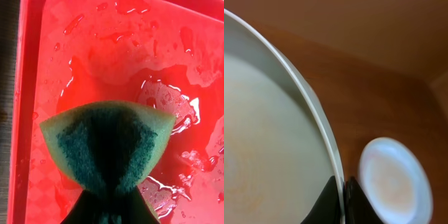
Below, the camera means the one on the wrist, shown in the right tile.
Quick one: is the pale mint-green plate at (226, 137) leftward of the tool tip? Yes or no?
Yes

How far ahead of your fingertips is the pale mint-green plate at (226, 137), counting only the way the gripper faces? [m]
Around 0.044 meters

